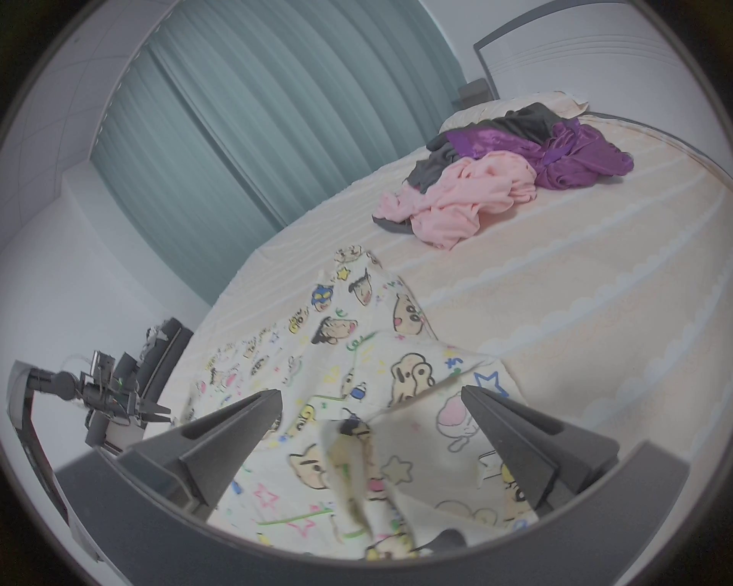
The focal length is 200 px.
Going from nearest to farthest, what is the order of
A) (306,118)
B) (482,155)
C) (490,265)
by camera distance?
(490,265)
(482,155)
(306,118)

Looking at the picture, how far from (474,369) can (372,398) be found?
3.27 inches

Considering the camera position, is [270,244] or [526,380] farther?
[270,244]

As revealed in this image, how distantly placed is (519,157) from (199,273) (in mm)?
2603

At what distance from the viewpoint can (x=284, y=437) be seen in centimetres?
16.9

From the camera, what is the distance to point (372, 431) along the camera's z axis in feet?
0.454

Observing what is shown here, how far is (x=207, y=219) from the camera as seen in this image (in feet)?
4.621

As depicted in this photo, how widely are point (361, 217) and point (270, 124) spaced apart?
1234 millimetres

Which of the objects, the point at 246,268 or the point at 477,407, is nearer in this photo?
the point at 477,407

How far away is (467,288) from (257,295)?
57.4cm

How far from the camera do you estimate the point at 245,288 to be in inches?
28.54

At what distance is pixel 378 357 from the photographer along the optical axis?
0.167 m

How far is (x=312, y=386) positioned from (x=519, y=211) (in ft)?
1.144

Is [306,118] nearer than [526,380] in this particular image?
No

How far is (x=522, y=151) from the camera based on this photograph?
0.217 metres

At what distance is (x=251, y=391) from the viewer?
10.05 inches

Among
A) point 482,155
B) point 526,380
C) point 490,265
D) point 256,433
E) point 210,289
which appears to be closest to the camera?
point 256,433

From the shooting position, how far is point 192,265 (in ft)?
5.583

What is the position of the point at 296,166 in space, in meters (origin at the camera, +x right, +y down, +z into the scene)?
(-0.498, -0.898, 1.214)

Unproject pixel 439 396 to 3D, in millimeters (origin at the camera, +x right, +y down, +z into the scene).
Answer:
(57, 80, 138)

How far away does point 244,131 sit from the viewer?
1013 millimetres

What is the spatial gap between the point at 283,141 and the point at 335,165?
16.25 inches

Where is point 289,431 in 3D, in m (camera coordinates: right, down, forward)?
(-0.080, 0.144, 0.172)
